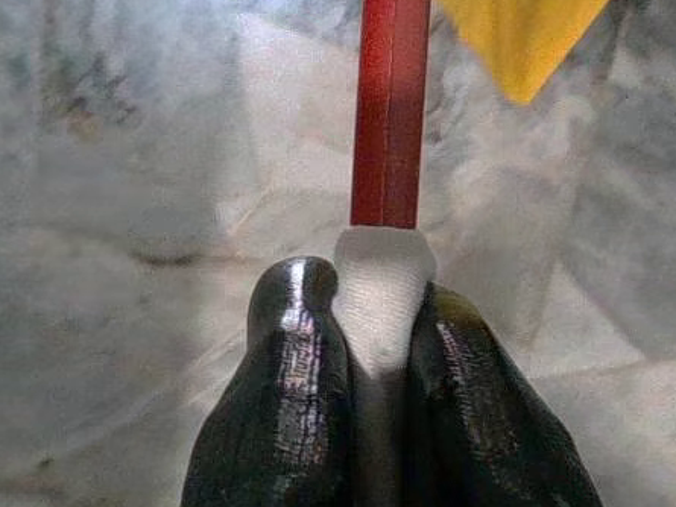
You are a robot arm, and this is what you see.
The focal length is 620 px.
How distant is the spot at pixel 649,415 from the spot at pixel 222,328?
A. 545 millimeters B. 817 millimeters
A

How distant is the spot at pixel 512,321 from the spot at pixel 512,331? Roughly is fine.
15 millimeters

How distant is the spot at pixel 43,11 from the spot at pixel 180,14?
A. 316 millimeters B. 213 millimeters C. 144 millimeters D. 98 millimeters
B

